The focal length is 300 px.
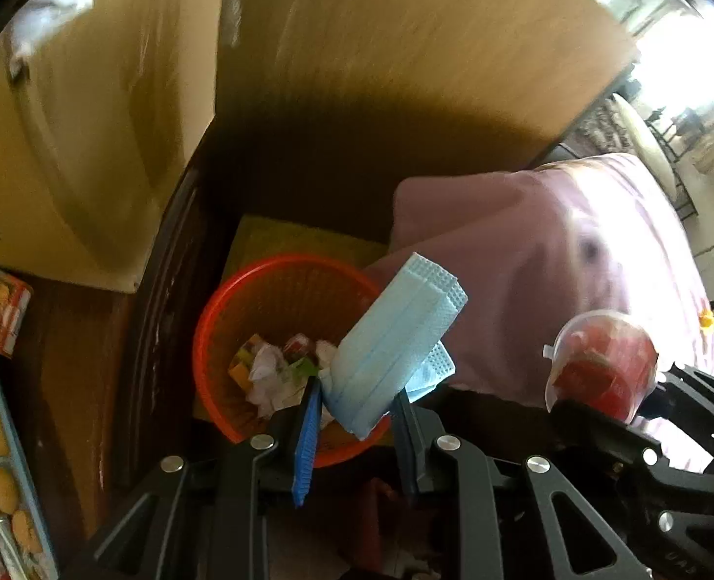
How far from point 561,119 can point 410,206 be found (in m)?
0.226

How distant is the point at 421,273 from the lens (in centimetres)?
11.9

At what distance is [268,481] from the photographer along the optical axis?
6.1 centimetres

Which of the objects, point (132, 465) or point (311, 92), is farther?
point (311, 92)

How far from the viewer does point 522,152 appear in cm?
31.9

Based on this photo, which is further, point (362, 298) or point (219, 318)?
point (362, 298)

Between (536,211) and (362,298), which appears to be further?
(362,298)

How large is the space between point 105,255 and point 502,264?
0.895ft

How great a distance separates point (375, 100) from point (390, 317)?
0.284 m

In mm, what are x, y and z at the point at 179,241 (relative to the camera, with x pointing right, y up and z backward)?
(-191, 55, -284)

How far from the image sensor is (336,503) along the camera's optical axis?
0.459 metres

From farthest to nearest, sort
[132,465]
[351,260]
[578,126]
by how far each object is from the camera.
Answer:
[351,260], [578,126], [132,465]

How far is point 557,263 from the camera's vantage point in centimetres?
19.1

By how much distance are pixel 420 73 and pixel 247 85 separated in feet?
0.623

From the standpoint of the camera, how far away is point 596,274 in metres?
0.186

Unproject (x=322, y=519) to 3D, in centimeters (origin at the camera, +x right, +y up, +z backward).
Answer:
(-6.5, -41.9, -43.6)

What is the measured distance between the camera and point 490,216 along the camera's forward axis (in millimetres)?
233

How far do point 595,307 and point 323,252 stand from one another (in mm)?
436

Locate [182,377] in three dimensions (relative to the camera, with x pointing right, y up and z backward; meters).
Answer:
(-0.222, -0.107, -0.325)

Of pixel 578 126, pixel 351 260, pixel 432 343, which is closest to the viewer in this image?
pixel 432 343

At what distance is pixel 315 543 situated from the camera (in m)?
0.411

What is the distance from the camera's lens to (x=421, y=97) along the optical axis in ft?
0.909

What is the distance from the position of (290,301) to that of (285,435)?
307 mm
